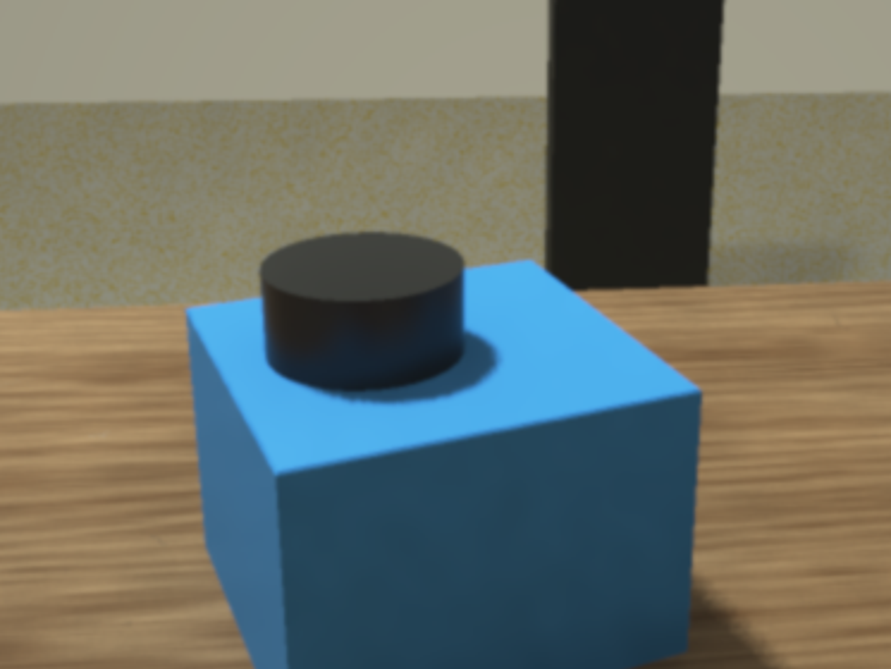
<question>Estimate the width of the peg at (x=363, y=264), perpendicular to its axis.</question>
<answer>1.5 inches</answer>
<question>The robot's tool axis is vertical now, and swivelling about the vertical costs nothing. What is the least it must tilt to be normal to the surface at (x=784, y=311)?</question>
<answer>0°</answer>
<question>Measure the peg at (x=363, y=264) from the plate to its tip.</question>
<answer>0.7 inches</answer>
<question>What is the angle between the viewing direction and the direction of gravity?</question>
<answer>67°</answer>
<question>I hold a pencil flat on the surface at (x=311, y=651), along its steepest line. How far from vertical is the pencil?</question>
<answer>0°</answer>
